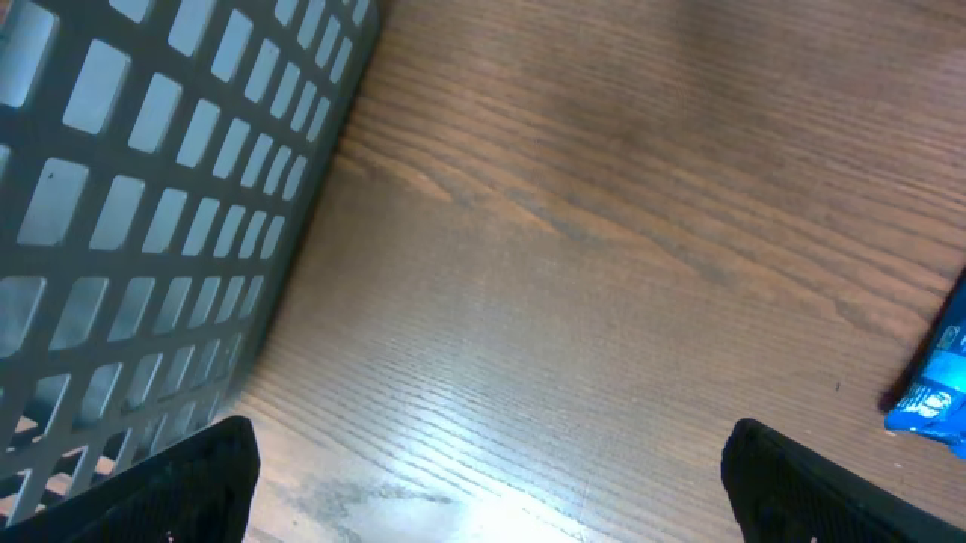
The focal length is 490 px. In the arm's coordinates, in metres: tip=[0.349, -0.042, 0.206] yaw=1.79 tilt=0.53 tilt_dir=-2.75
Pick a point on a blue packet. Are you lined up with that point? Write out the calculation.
Blue packet: at (927, 414)
Where the gripper would land: (519, 348)
Error right in the picture ≈ 0.224 m
Error up in the picture ≈ -0.030 m
Picture right, in the arm's axes = (cos(yaw), sin(yaw)) = (cos(1.79), sin(1.79)) = (-0.217, 0.976)
Picture up, in the arm's axes = (-sin(yaw), cos(yaw)) = (-0.976, -0.217)
Move = error right × picture right + error up × picture up = 0.224 × (-0.217, 0.976) + (-0.030) × (-0.976, -0.217) = (-0.019, 0.225) m
Goal = tip + move = (0.349, -0.042) + (-0.019, 0.225) = (0.330, 0.183) m
Length of the move = √((-0.019)² + 0.225²) = 0.226 m
Lined up (within 0.02 m)? 0.226 ≥ 0.02, so no
